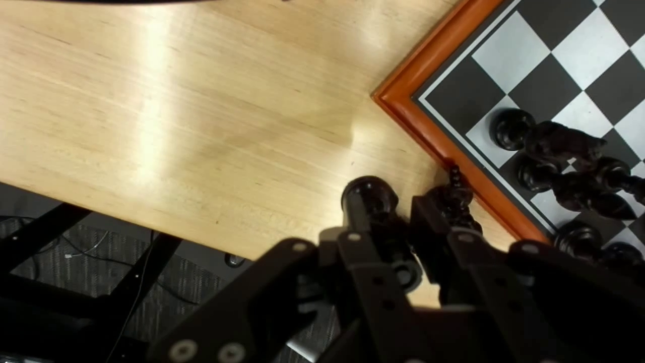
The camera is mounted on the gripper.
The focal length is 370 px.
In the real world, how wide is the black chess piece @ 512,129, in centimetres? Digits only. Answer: 2.4
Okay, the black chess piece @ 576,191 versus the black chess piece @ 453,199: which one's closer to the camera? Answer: black chess piece @ 576,191
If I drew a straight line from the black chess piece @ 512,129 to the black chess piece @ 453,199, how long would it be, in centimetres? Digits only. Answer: 6.4
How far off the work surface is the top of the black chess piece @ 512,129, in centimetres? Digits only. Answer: 10.6
